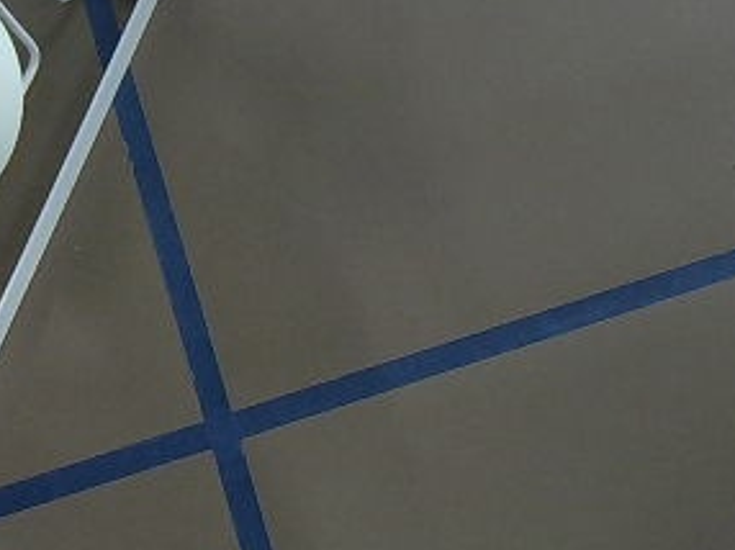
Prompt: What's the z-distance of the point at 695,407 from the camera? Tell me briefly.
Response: Looks like 41.0 cm.

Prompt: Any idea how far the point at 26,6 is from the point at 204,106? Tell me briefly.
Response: Estimated: 7.9 cm.

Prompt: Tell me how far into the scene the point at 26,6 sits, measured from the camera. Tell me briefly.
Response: 45.3 cm or so.

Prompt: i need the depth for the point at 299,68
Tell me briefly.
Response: Depth: 44.5 cm.

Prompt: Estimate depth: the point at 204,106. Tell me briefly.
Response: Depth: 44.2 cm.

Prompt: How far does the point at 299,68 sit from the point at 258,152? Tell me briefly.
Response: It's about 3.7 cm.

